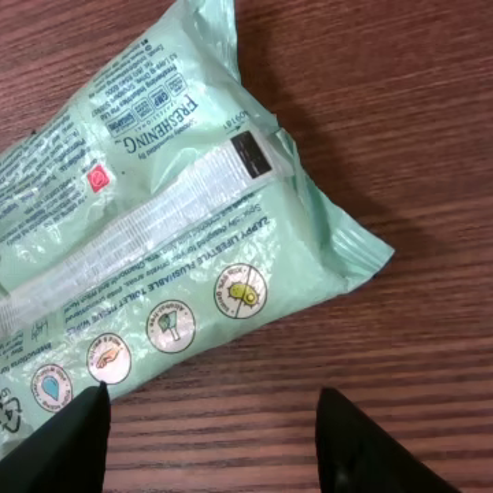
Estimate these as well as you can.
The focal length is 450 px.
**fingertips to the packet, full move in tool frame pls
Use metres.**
0.016 metres left; 0.029 metres up; 0.027 metres forward.

